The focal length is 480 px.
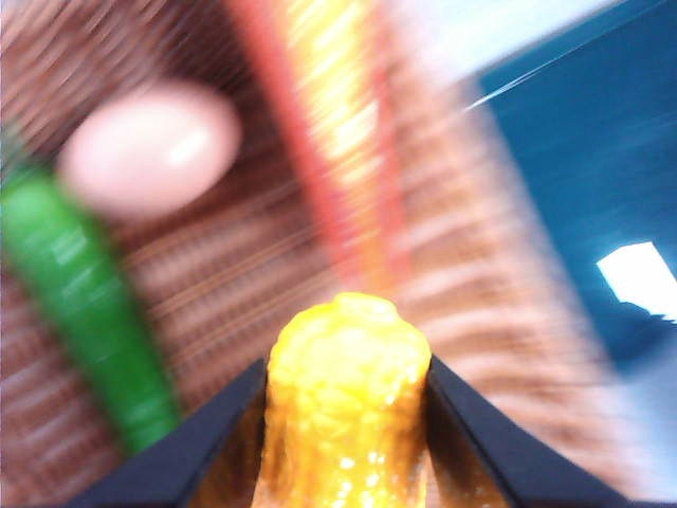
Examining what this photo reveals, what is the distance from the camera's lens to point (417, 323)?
0.220m

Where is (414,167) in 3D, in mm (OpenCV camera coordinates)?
(27, -34, 189)

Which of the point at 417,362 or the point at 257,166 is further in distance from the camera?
the point at 257,166

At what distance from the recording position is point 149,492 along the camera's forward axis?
6.9 cm

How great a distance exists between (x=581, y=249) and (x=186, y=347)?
0.638 feet

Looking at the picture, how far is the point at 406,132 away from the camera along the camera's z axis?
0.604ft

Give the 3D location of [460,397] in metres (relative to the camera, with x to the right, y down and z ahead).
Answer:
(0.023, 0.029, 0.097)

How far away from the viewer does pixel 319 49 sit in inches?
6.29

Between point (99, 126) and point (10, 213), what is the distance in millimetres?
46

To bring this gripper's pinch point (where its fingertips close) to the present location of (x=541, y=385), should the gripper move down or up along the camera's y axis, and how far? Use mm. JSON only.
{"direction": "down", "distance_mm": 22}

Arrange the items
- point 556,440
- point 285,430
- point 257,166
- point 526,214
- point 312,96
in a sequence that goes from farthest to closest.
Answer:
point 526,214, point 257,166, point 556,440, point 312,96, point 285,430

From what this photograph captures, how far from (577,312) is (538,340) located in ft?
0.232

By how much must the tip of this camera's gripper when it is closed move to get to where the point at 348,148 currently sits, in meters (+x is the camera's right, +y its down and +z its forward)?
(0.000, -0.069, 0.056)

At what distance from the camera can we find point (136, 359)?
187 millimetres

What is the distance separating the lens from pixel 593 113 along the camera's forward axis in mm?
244

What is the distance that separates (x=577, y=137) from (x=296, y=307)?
163 mm

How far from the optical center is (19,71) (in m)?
0.176

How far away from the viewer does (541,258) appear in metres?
0.238

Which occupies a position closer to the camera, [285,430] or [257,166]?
[285,430]

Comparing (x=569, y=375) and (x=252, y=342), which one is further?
(x=252, y=342)

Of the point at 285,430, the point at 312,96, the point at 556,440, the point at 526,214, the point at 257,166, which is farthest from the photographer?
the point at 526,214

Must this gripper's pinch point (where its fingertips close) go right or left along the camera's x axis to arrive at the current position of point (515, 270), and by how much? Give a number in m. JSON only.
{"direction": "right", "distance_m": 0.061}

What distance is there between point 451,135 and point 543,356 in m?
0.090

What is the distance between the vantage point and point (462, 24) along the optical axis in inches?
9.34

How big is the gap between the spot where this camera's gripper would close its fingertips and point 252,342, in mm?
101

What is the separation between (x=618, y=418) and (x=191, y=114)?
0.244 meters

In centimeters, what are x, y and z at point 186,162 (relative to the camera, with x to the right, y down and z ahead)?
(-6.0, -3.5, 18.2)
